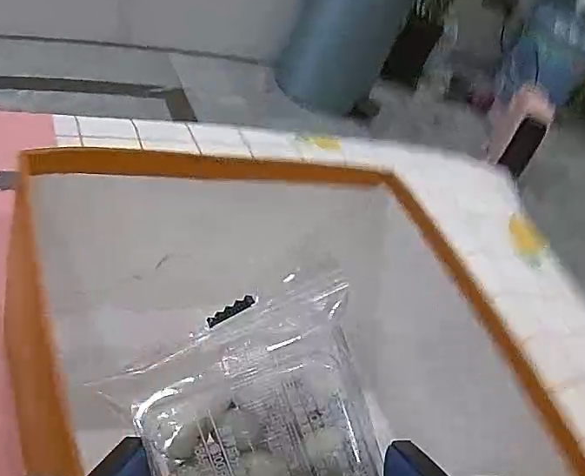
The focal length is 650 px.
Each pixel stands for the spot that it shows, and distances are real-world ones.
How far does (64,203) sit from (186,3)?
4.206 ft

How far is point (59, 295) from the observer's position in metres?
0.331

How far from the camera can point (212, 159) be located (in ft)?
1.036

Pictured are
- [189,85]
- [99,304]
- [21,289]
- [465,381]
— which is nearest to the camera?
[21,289]

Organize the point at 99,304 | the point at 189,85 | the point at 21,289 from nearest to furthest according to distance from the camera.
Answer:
the point at 21,289, the point at 99,304, the point at 189,85

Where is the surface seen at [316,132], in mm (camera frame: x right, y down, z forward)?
(57, -245, 1504)

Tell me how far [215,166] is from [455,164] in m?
0.424

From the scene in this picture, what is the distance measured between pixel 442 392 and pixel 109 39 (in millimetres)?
1346

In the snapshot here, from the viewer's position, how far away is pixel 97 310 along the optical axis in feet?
1.140

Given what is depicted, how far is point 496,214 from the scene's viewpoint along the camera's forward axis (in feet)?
2.088

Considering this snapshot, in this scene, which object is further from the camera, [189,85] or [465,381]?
[189,85]

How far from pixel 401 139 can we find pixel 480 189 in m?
1.001

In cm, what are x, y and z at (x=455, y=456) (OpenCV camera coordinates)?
(8.6, 11.2, 31.9)

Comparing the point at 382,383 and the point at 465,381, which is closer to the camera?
the point at 465,381

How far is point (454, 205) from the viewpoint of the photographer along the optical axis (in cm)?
61.4

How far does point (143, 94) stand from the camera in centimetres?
136.6

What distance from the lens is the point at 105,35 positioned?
56.51 inches

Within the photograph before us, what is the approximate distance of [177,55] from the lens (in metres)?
1.550

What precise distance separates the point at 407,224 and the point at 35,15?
1261 millimetres

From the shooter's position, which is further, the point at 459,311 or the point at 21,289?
the point at 459,311

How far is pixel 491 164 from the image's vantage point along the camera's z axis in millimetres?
1683

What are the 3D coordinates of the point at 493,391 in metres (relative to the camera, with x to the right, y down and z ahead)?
(0.097, 0.072, 0.297)

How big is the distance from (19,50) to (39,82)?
0.482 ft
